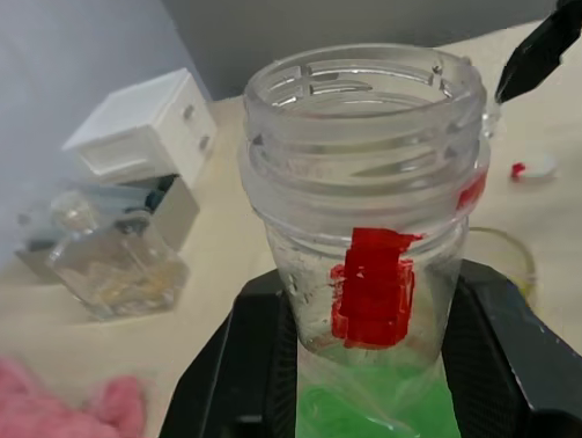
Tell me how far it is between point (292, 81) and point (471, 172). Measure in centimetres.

Roughly 3.4 cm.

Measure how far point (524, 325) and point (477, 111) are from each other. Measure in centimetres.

Roughly 3.1 cm.

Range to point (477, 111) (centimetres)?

Roughly 5.9 cm.

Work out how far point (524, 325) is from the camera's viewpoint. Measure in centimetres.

Roughly 6.3 cm.

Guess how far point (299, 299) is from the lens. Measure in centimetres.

Roughly 7.5 cm.

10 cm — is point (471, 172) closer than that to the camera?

Yes.

